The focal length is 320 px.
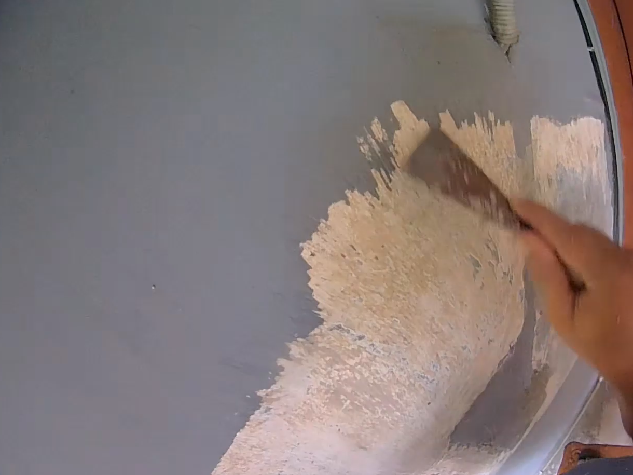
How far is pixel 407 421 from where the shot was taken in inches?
9.94

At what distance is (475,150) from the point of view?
0.212 metres

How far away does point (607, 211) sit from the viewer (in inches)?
15.88

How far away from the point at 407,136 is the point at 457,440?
371 millimetres

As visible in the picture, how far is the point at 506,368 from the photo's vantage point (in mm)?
323

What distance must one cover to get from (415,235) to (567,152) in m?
0.260

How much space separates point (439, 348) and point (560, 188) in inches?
9.46

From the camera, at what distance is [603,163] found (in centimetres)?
35.0

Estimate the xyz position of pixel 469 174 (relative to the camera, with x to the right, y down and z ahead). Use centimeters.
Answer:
(9.0, -4.0, 17.4)

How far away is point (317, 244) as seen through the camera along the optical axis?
17.4cm

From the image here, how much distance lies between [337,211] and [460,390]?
24.7cm

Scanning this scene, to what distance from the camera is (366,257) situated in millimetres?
191

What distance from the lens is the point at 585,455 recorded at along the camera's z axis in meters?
0.661

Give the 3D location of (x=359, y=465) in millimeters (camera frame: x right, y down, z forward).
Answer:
(29, 206, 235)

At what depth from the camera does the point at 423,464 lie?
0.960 feet

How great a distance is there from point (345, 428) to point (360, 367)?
59mm

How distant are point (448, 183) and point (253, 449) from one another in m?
0.211

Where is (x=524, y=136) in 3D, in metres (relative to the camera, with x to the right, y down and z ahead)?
(0.184, -0.100, 0.237)
